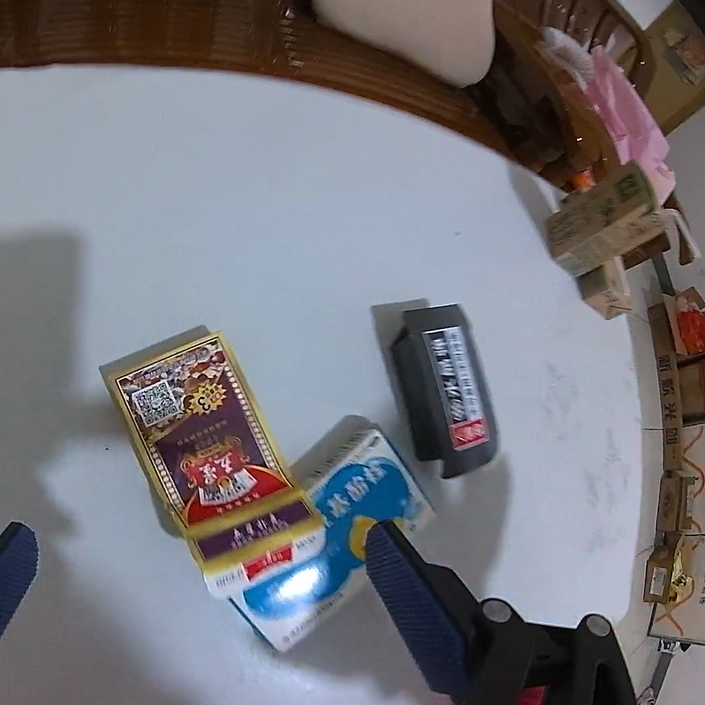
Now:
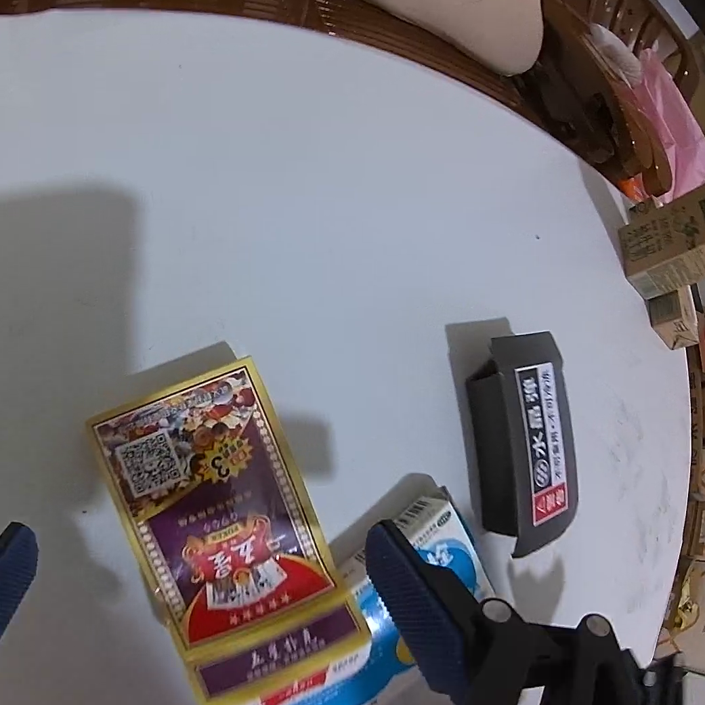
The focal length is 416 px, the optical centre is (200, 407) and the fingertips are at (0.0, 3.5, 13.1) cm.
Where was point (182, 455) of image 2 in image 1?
[178, 396]
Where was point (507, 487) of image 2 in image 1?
[428, 422]
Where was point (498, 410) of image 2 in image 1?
[413, 364]
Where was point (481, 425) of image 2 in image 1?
[405, 378]
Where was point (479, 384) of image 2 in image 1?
[398, 346]
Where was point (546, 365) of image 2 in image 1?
[454, 328]
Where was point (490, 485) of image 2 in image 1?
[417, 423]
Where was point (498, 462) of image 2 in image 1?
[419, 404]
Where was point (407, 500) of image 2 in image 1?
[347, 433]
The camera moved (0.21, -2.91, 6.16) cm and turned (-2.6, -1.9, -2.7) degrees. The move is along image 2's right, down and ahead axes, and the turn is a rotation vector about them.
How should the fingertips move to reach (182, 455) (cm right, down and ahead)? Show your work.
In image 1: (178, 396)
Lens distortion: small
With the camera's turn undone = (178, 396) rotated by (2.6, 1.9, 2.7) degrees = (193, 376)
Shift in y = 376 - 455 = -79 px
Pixels from centre = 376 - 407 = -31 px
Depth = (focal length * move down - pixels from centre * move ahead) / shift = (416 * (-2.91) - (-31) * 6.16) / (-79) = (-1210.56 - (-190.96)) / (-79) = -1019.6 / (-79) = 12.9 cm
Right of the camera = (x - centre x) * depth / focal length = (182 - 200) * 12.9 / 416 = -0.6 cm
Down from the camera = (y - centre y) * depth / focal length = (455 - 407) * 12.9 / 416 = 1.5 cm
Offset = (right, down, depth) - fingertips = (-0.6, 1.5, 12.9) - (0.0, 3.5, 13.1) = (-0.6, -2.0, -0.2) cm
Would the fingertips close on that exact spot? no
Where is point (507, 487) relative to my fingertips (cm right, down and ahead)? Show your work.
In image 1: (428, 422)
Lens distortion: too large to triangulate
Depth by eye ~ 13.8 cm
Right of the camera ~ 13.0 cm
Down from the camera ~ 3.3 cm
Offset = (right, down, depth) - fingertips = (13.0, 3.3, 13.8) - (0.0, 3.5, 13.1) = (13.0, -0.2, 0.7) cm
Would the fingertips close on that exact spot? no
